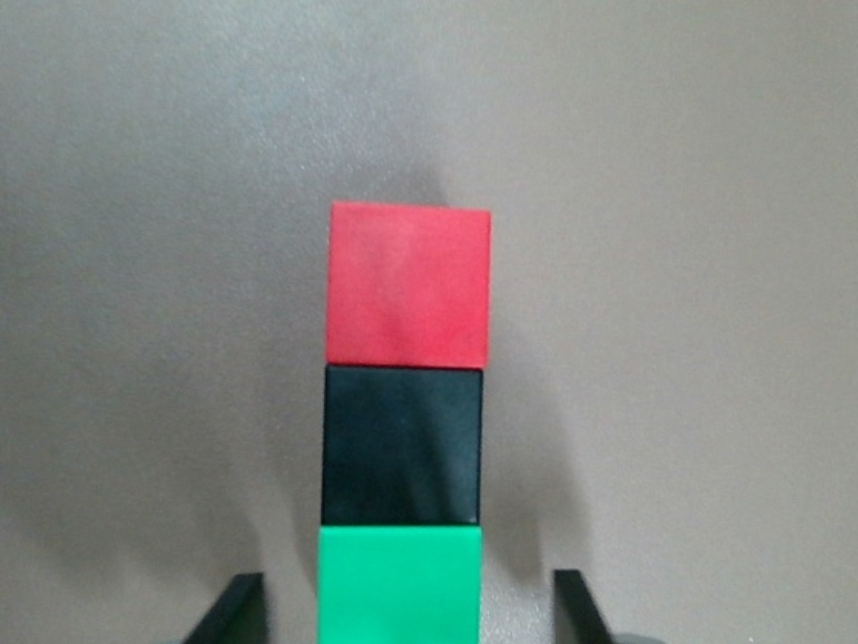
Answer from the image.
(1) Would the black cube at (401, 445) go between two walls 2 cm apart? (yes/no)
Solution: No.
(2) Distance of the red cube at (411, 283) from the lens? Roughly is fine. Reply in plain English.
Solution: The scene depth at the red cube at (411, 283) is 12 cm.
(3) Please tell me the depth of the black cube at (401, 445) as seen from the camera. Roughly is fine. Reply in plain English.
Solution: The distance between the lens and the black cube at (401, 445) is 12 cm.
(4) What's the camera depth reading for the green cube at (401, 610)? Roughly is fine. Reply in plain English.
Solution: The distance between the camera and the green cube at (401, 610) comes out to 12 cm.
